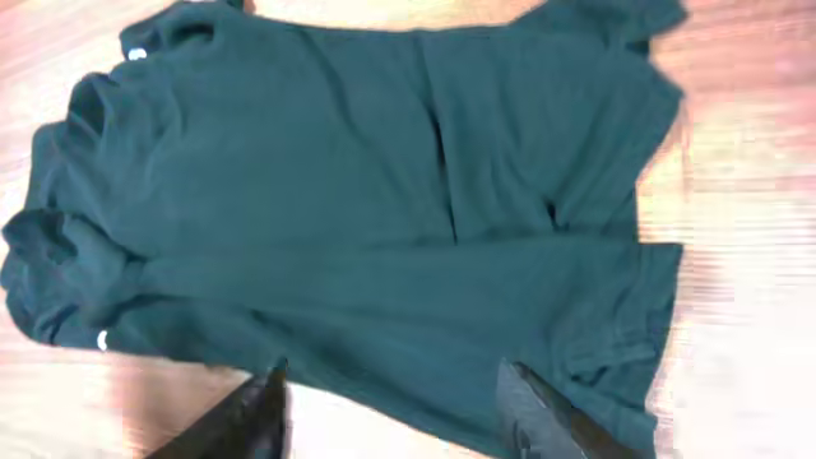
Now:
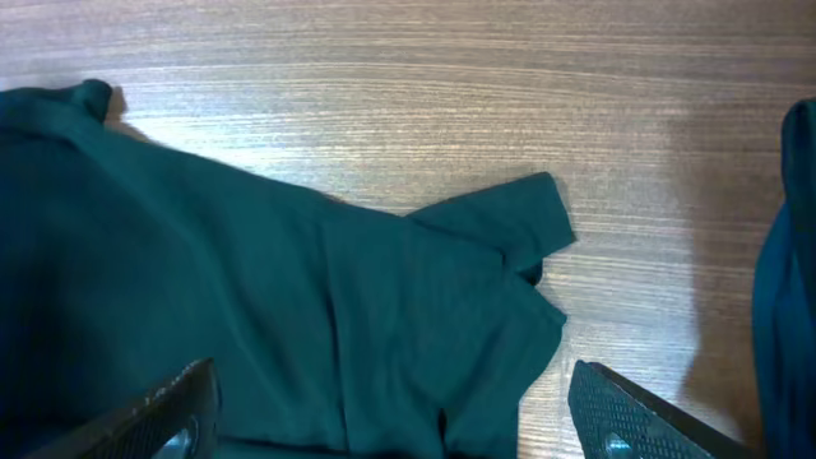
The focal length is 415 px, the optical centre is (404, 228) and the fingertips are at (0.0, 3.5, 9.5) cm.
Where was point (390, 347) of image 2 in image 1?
[494, 144]
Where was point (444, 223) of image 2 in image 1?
[541, 22]
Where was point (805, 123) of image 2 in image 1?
out of view
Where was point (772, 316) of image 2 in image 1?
out of view
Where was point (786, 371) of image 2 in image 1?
out of view
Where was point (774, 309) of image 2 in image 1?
out of view
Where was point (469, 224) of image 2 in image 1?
[567, 16]
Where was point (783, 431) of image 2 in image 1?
out of view
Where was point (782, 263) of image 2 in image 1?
out of view
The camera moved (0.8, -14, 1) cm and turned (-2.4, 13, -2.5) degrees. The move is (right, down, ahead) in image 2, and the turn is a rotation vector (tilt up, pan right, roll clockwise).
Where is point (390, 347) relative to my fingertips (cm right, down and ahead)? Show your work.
Same point in image 1: (494, 144)
Lens distortion: small
Corrected for the turn = (494, 144) rotated by (2.4, -13, 2.5) degrees = (403, 130)
Shift in y = 130 − 347 = -217 px
Pixels from centre = 130 − 228 = -98 px
Depth = (focal length × move down − pixels from centre × move ahead) ÷ shift = (415 × (-14) − (-98) × 1) ÷ (-217) = (-5810 − (-98)) ÷ (-217) = -5712 ÷ (-217) = 26.3 cm
Right of the camera = (x − centre x) × depth ÷ focal length = (390 − 404) × 26.3 ÷ 415 = -0.9 cm
Down from the camera = (y − centre y) × depth ÷ focal length = (347 − 228) × 26.3 ÷ 415 = 7.5 cm
From the fingertips = (right, down, depth) − fingertips = (-0.9, 7.5, 26.3) − (0.0, 3.5, 9.5) = (-0.9, 4.0, 16.8) cm
Would the fingertips close on that exact spot? no
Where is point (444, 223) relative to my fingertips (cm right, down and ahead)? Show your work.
Same point in image 1: (541, 22)
Lens distortion: small
Corrected for the turn = (541, 22) rotated by (2.4, -13, 2.5) degrees = (453, 15)
Shift in y = 15 − 223 = -208 px
Pixels from centre = 15 − 228 = -213 px
Depth = (focal length × move down − pixels from centre × move ahead) ÷ shift = (415 × (-14) − (-213) × 1) ÷ (-208) = (-5810 − (-213)) ÷ (-208) = -5597 ÷ (-208) = 26.9 cm
Right of the camera = (x − centre x) × depth ÷ focal length = (444 − 404) × 26.9 ÷ 415 = 2.6 cm
Down from the camera = (y − centre y) × depth ÷ focal length = (223 − 228) × 26.9 ÷ 415 = -0.3 cm
From the fingertips = (right, down, depth) − fingertips = (2.6, -0.3, 26.9) − (0.0, 3.5, 9.5) = (2.6, -3.8, 17.4) cm
Would the fingertips close on that exact spot? no
